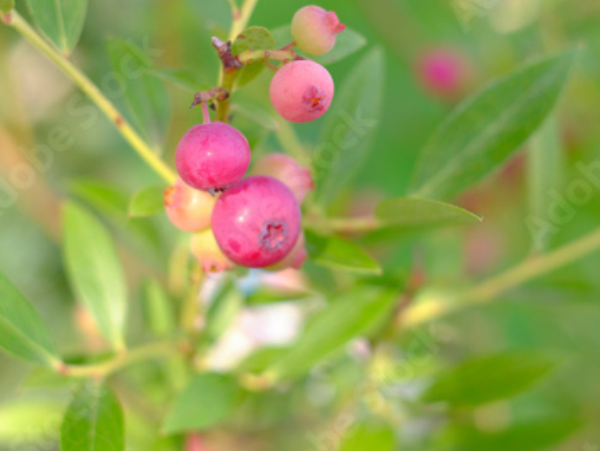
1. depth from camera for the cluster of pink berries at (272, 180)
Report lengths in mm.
about 161 millimeters
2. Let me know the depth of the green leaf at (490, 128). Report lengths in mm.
about 194 millimeters
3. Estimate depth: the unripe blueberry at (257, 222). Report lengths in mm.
about 155 millimeters
